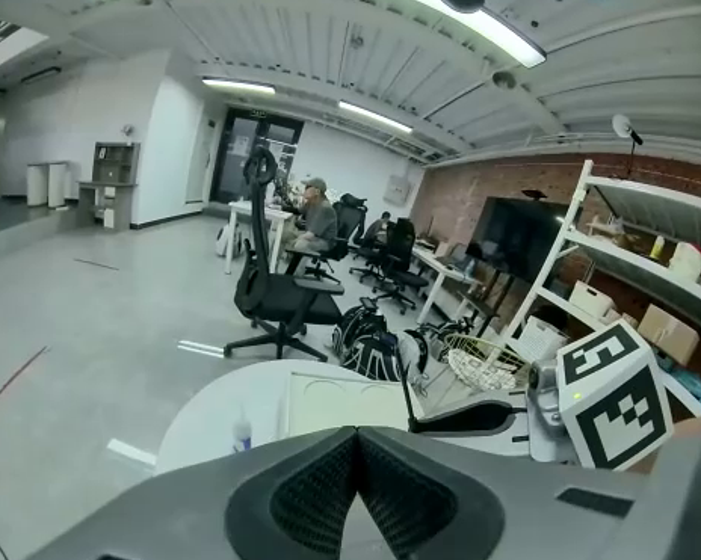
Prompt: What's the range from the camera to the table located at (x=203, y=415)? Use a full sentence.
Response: The z-distance from the camera to the table located at (x=203, y=415) is 28 centimetres.

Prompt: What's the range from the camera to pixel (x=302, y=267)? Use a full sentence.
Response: The z-distance from the camera to pixel (x=302, y=267) is 223 centimetres.

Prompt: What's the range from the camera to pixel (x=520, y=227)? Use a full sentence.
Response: The z-distance from the camera to pixel (x=520, y=227) is 177 centimetres.

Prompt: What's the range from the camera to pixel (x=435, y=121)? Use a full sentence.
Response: The z-distance from the camera to pixel (x=435, y=121) is 332 centimetres.

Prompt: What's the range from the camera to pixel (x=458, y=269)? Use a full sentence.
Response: The z-distance from the camera to pixel (x=458, y=269) is 261 centimetres.

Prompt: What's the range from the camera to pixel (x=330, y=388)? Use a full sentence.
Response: The z-distance from the camera to pixel (x=330, y=388) is 35 centimetres.

